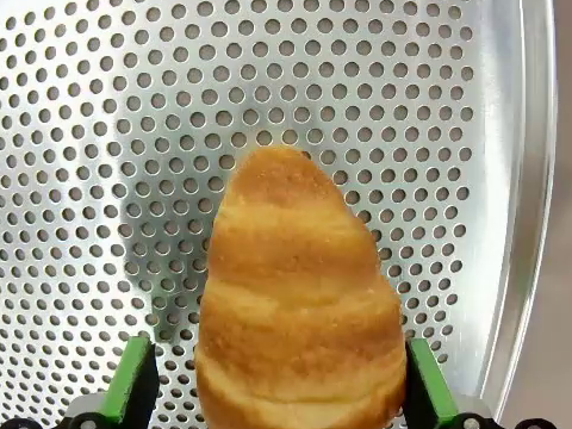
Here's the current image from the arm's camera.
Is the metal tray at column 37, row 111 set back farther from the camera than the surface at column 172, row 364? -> No
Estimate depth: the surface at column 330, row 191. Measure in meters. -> 0.116 meters
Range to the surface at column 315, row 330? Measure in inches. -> 4.2 inches
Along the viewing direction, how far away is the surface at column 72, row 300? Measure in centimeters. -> 14.5 centimeters
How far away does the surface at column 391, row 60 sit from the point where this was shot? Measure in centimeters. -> 12.8 centimeters
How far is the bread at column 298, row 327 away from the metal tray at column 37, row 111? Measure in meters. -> 0.108 meters
